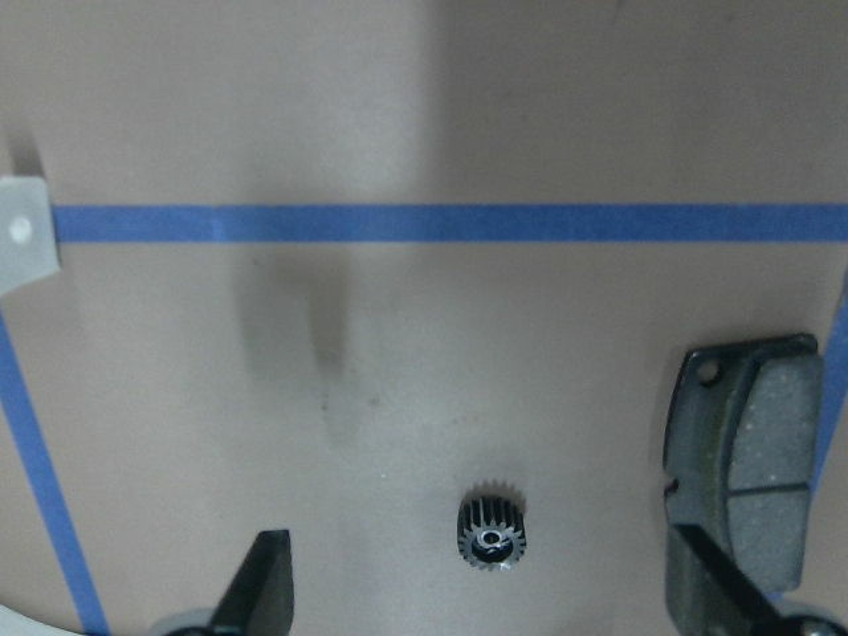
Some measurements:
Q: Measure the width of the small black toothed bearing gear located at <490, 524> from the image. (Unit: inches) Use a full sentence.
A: Side to side, the width of the small black toothed bearing gear located at <490, 524> is about 0.8 in.
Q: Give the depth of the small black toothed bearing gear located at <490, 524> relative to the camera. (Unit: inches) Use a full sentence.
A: The small black toothed bearing gear located at <490, 524> appears at a camera distance of 7.5 in.
